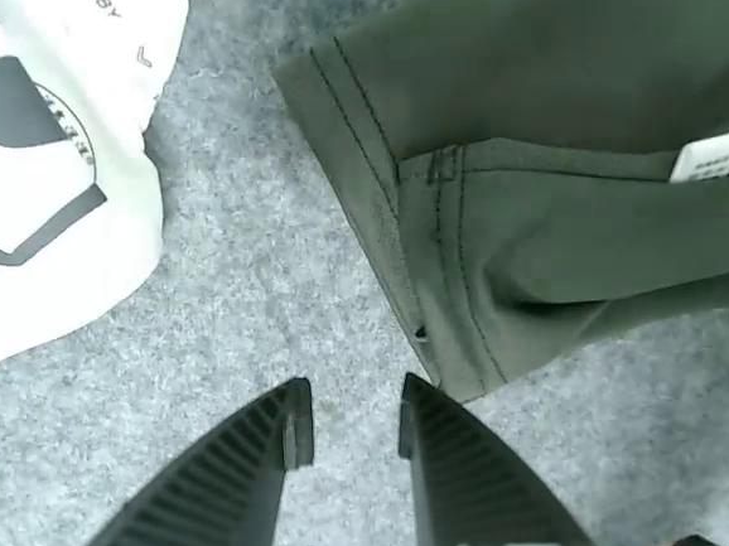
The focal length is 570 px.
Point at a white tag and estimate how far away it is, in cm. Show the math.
Position in the image: (706, 159)
Endpoints: (704, 140), (714, 177)
Size in pixels = sqrt((714 - 704)^2 + (177 - 140)^2) = 38 px
True size ≈ 1.2 cm
Depth = focal length * true size / size in pixels = 570 * 1.2 / 38 = 18.0 cm
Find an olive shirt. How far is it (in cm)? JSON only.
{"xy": [496, 138], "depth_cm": 16.9}
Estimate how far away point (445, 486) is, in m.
0.095
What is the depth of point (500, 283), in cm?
18.4
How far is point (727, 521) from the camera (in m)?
0.234
